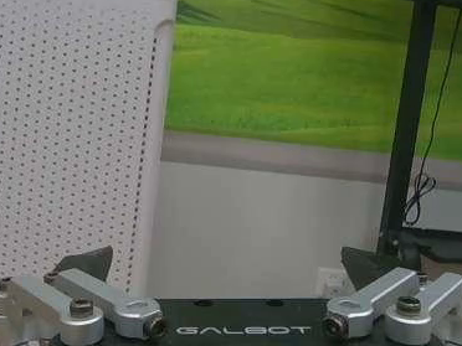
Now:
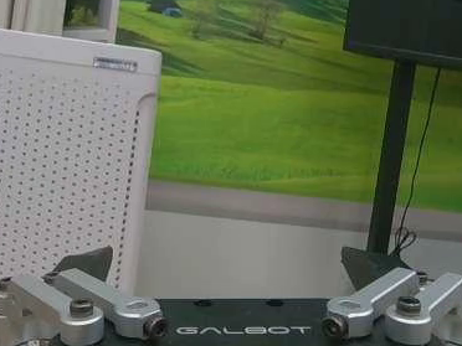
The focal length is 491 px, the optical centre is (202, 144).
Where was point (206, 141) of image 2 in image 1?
[221, 91]
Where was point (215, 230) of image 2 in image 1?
[231, 181]
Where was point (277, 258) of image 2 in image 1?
[294, 210]
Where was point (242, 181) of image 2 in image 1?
[258, 132]
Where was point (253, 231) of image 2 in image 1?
[270, 182]
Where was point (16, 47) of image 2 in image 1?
out of view
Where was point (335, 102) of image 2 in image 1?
[353, 50]
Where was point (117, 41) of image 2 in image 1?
out of view
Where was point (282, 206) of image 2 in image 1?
[299, 157]
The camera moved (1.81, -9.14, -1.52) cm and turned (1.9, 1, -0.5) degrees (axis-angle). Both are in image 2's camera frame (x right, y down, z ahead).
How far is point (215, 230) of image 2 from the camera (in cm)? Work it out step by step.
Match in image 1: (231, 181)
Lens distortion: small
Without the rotation = (231, 181) rotated by (-1.9, -1, 0.5) degrees = (222, 198)
Disparity in y = 198 − 230 = -32 px
Pixels from centre = 198 − 144 = 54 px
Depth = (focal length × move down − pixels from centre × move ahead) / disparity = (491 × (-9.14) − 54 × (-1.52)) / (-32) = (-4487.74 − (-82.08)) / (-32) = -4405.66 / (-32) = 137.7 cm
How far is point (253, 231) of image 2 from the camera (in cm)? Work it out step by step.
Match in image 1: (270, 182)
Lens distortion: small
Without the rotation = (270, 182) rotated by (-1.9, -1, 0.5) degrees = (261, 199)
Disparity in y = 199 − 231 = -32 px
Pixels from centre = 199 − 144 = 55 px
Depth = (focal length × move down − pixels from centre × move ahead) / disparity = (491 × (-9.14) − 55 × (-1.52)) / (-32) = (-4487.74 − (-83.6)) / (-32) = -4404.14 / (-32) = 137.6 cm
